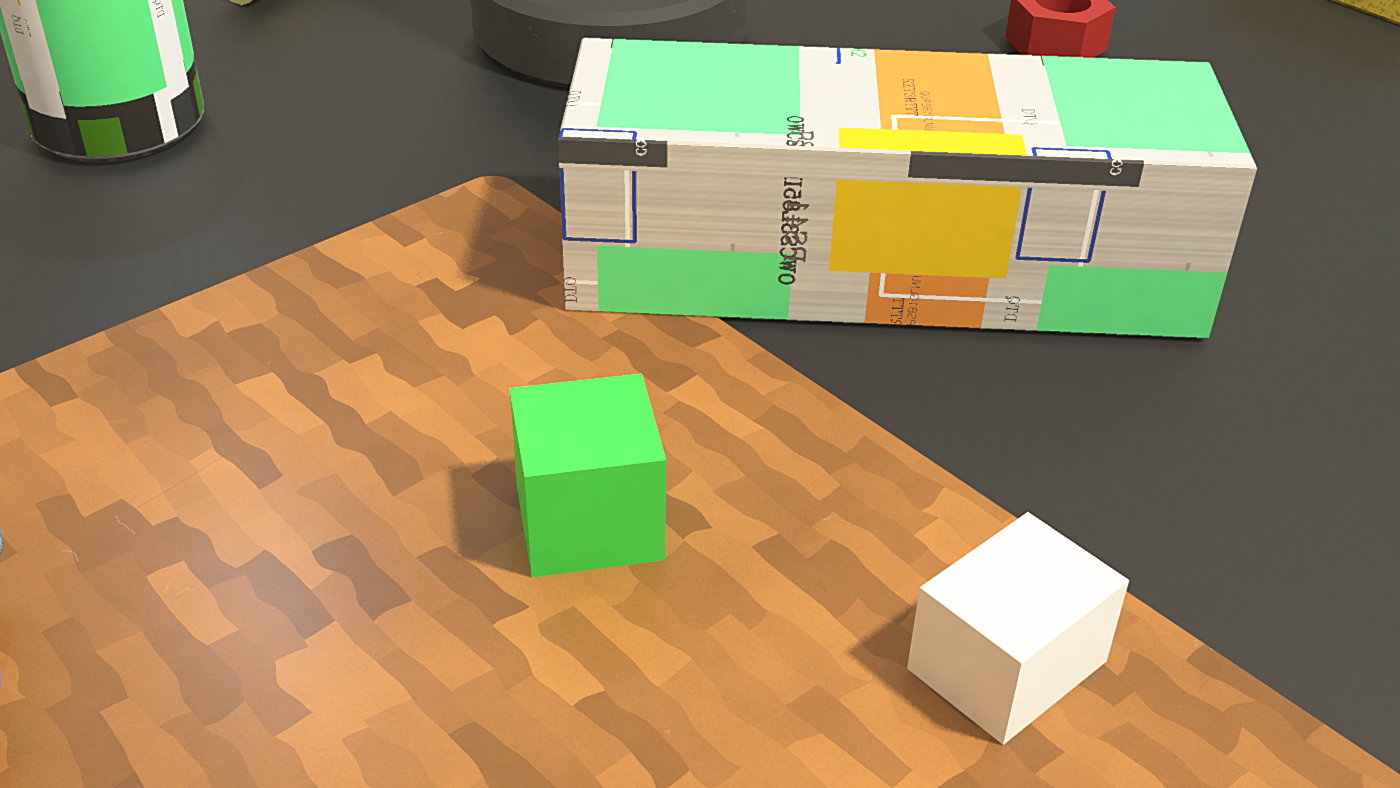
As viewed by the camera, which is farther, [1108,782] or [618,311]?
[618,311]

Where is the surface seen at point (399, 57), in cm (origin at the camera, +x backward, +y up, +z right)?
(-65.9, 14.4, -12.9)

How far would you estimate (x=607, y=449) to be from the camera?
406mm

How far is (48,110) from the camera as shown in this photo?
57.1 centimetres

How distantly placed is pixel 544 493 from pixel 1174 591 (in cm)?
17.4

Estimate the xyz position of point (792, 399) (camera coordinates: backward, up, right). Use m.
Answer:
(-0.482, -0.002, 0.029)

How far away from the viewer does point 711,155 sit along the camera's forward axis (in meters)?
0.475

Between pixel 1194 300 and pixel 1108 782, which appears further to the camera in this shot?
pixel 1194 300

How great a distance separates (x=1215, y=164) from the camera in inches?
18.48

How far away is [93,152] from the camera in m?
0.580

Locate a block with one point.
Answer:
(589,474)

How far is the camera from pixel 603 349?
50.0 cm

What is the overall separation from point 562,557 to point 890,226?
15.5 cm

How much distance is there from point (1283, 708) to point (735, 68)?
262mm

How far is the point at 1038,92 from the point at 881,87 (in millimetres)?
51

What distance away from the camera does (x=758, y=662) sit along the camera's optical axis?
1.306 ft

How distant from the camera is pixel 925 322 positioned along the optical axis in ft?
1.678

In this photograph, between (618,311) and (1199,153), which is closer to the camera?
(1199,153)

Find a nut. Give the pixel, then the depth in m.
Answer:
(1060,27), 0.655 m
